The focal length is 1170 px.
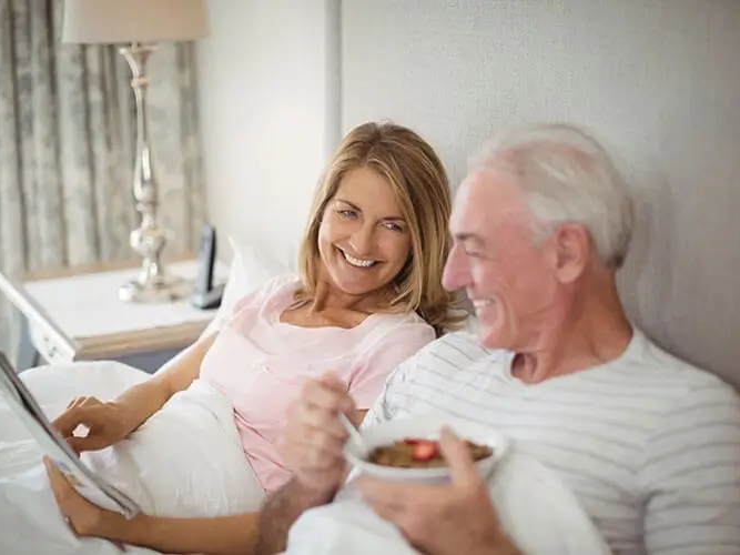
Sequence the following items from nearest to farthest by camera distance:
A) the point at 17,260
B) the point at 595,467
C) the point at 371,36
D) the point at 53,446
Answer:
the point at 595,467, the point at 53,446, the point at 371,36, the point at 17,260

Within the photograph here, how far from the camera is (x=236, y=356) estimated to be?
1.59 metres

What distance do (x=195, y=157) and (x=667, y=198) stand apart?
1860 mm

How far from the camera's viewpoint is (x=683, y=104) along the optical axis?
1097mm

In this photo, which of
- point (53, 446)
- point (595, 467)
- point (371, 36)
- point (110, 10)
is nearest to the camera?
point (595, 467)

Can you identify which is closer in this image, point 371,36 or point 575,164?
point 575,164

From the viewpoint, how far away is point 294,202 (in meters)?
2.16

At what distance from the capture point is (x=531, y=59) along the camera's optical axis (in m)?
1.32

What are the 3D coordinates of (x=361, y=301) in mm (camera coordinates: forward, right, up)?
(1539, -12, -31)

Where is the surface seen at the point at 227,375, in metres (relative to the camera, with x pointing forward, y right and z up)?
(1.58, -0.19, -0.13)

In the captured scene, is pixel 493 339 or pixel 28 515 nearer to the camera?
pixel 493 339

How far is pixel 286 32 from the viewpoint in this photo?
2135mm

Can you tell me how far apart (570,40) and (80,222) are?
1.72 m

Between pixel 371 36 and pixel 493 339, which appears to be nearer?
pixel 493 339

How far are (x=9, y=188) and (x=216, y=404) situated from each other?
1.30 m

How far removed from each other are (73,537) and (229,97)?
1393 millimetres

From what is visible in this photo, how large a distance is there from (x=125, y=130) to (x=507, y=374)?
1795mm

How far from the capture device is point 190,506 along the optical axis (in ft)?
4.66

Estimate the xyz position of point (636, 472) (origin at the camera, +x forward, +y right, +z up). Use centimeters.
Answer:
(102, 23, -17)

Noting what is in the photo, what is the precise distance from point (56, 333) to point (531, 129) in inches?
50.9

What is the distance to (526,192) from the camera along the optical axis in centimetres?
107

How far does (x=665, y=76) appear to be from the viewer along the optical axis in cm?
112

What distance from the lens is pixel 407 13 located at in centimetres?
159
